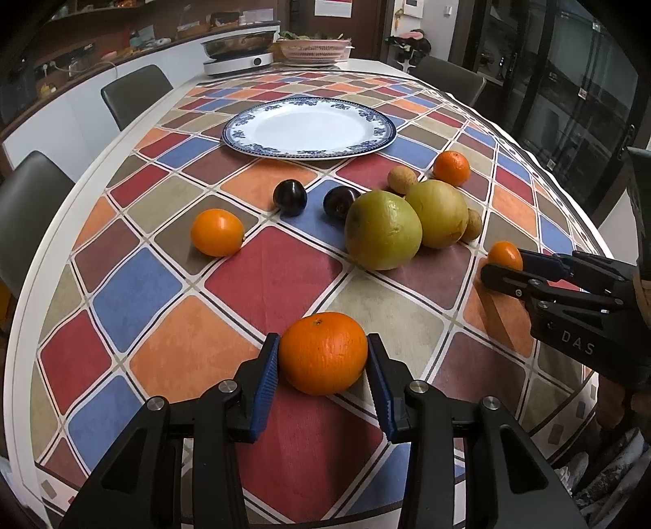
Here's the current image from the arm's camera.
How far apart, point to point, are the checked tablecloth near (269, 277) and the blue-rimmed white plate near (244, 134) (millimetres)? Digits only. 205
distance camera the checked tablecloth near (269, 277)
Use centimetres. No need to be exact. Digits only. 16
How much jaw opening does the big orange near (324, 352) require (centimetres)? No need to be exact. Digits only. 4
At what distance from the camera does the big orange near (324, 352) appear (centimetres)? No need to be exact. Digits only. 9
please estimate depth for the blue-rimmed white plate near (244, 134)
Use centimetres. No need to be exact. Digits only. 25
